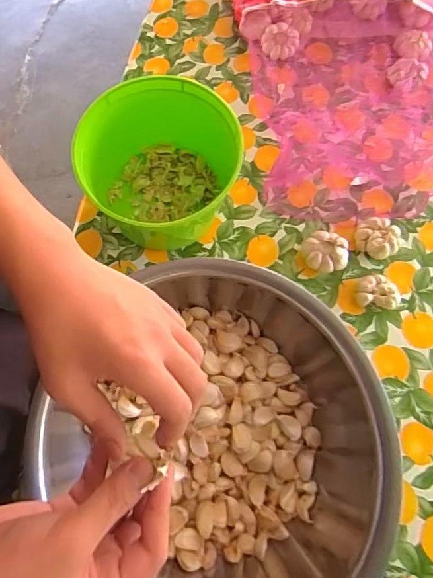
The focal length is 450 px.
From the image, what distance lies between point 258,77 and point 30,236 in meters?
0.592

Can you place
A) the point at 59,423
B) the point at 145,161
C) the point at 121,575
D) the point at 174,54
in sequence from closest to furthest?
the point at 121,575 → the point at 59,423 → the point at 145,161 → the point at 174,54

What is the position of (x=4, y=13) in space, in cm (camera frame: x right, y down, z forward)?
(-82.5, -107.1, 150.3)

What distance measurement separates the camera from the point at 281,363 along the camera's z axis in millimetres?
615

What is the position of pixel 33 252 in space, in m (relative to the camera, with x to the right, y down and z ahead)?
(-0.122, -0.025, 0.288)

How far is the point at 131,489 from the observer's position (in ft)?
1.059

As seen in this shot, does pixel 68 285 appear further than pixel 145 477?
No

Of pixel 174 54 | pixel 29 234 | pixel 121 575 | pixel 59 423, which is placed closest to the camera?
pixel 29 234

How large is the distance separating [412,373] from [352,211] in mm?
234

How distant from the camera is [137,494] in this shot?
0.323 meters

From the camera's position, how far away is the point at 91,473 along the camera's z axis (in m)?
0.353

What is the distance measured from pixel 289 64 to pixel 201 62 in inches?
6.10

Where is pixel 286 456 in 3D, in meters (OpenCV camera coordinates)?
(0.077, 0.187, 0.580)

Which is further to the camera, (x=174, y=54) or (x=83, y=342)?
(x=174, y=54)

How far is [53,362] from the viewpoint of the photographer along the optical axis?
0.298 m

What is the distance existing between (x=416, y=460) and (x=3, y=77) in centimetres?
168.7

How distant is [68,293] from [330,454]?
0.446 meters

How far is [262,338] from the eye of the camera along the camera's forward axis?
24.46 inches

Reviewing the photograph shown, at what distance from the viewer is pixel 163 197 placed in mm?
680

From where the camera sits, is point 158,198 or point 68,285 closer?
point 68,285

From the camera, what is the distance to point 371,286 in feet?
2.122

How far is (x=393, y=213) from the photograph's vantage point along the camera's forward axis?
700mm

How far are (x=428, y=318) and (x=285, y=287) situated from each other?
0.818 feet
